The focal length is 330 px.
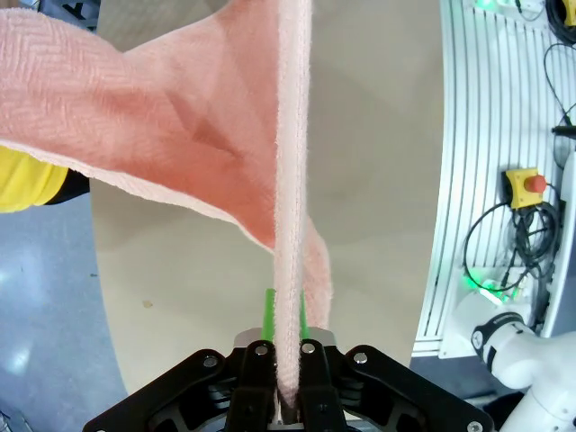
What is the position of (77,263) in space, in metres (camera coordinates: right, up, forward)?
(-1.132, -0.225, 1.507)

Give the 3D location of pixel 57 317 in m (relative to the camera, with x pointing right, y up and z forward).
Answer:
(-1.414, -0.588, 1.597)

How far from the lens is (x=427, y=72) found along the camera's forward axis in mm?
447

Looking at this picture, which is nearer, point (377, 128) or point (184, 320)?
point (377, 128)

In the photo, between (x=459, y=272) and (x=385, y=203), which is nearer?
(x=385, y=203)

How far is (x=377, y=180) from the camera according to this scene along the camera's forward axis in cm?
48.9

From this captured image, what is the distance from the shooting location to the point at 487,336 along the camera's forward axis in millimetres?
540

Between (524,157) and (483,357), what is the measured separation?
1.481 feet

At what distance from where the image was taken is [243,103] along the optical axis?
415 millimetres

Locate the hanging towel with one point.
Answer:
[290,180]

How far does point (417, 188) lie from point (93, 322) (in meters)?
1.83

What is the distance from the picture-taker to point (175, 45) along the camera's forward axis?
0.40 metres

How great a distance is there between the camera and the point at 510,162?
1.982 ft

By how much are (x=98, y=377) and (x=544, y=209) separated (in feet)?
7.70

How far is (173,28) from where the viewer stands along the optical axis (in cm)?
44.5

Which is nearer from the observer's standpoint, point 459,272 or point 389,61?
point 389,61

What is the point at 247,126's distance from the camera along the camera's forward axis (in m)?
0.42

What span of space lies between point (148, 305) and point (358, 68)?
21.24 inches
